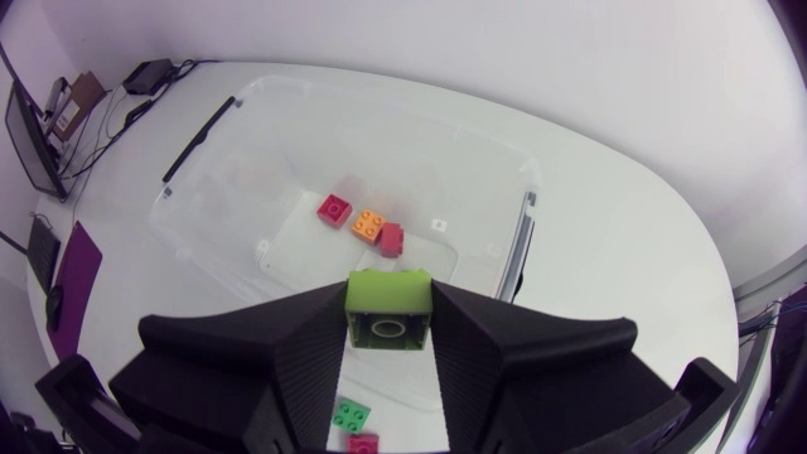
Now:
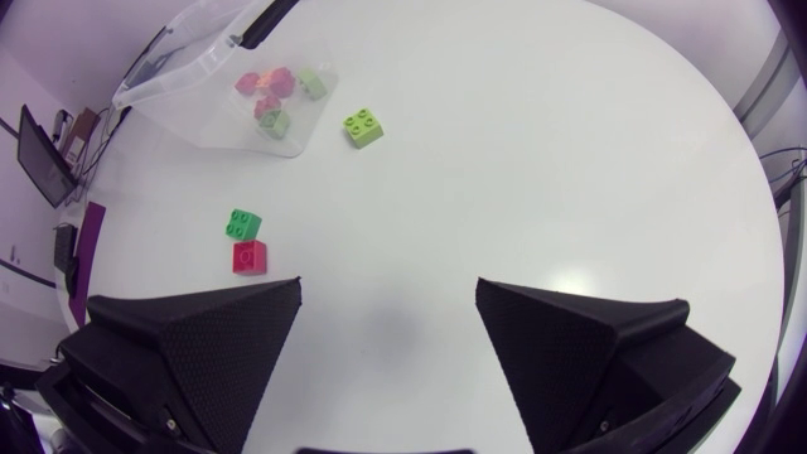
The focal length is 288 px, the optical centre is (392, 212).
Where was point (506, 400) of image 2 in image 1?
out of view
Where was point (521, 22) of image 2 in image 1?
[619, 215]
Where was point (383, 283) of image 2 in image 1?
out of view
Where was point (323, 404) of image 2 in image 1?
out of view
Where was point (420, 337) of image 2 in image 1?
out of view
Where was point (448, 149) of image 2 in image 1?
hidden
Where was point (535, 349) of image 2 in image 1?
on the gripper
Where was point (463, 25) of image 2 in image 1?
[576, 212]
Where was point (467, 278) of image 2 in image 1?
out of view
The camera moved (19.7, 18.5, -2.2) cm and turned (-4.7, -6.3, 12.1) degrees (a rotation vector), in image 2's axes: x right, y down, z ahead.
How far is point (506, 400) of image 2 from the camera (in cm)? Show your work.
Same point in image 1: out of view, so can't triangulate
Depth by eye ≈ 18.6 cm
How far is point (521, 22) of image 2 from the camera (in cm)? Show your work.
Same point in image 1: (619, 215)
Lens distortion: too large to triangulate
Depth by eye ≈ 33.3 cm
